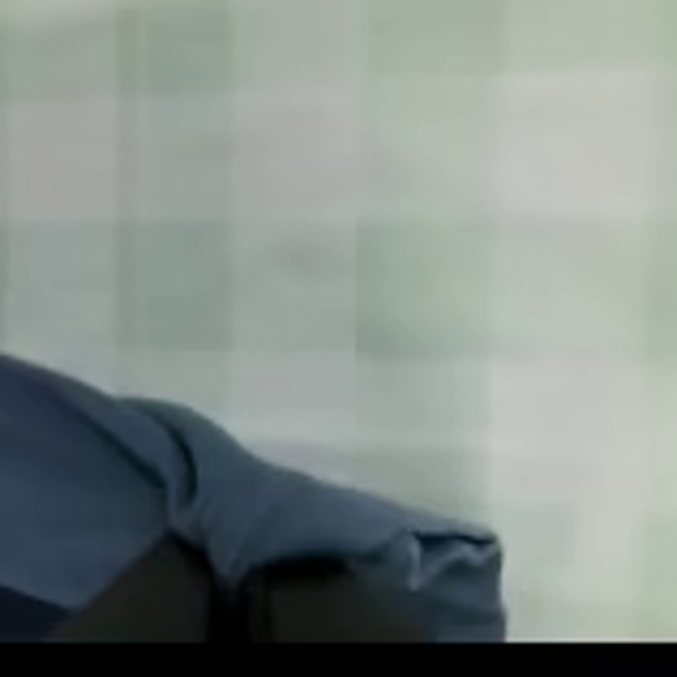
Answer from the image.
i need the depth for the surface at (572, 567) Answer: 295 millimetres
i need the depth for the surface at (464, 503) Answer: 301 millimetres
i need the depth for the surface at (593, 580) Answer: 294 millimetres
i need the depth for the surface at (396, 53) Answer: 297 millimetres
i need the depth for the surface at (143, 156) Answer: 316 millimetres
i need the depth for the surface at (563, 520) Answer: 295 millimetres
